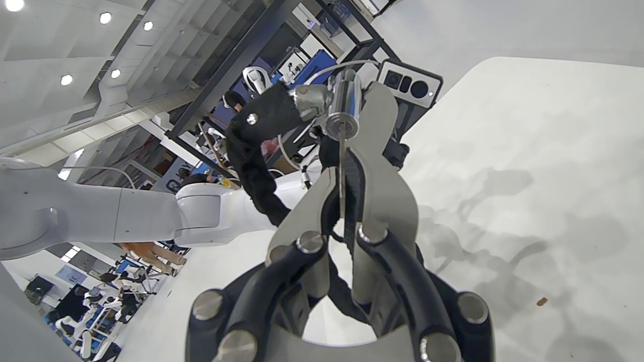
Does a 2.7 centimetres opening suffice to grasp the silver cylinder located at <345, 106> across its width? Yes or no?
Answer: yes
